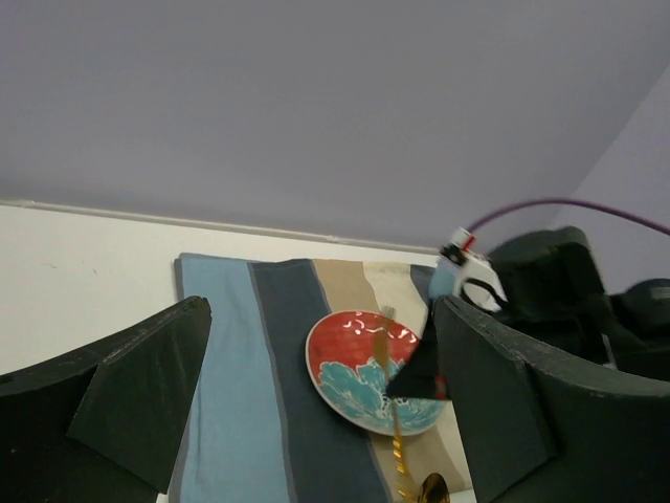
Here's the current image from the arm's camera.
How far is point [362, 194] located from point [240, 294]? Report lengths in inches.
~13.2 inches
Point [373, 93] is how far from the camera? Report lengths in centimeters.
~69.9 centimeters
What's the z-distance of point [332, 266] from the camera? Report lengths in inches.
~29.7 inches
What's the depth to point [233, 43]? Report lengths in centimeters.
~59.7 centimeters
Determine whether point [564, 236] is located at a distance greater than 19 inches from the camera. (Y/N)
N
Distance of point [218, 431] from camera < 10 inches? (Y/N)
N
